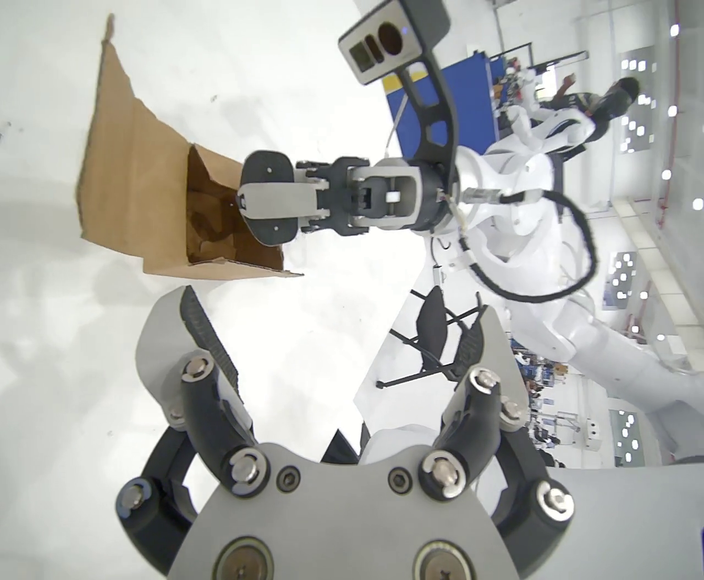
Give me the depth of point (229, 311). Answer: 27.2 cm
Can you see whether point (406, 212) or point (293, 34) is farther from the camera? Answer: point (293, 34)
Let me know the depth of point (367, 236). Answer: 49.1 cm
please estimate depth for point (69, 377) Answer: 17.1 cm
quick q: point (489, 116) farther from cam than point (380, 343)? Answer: yep
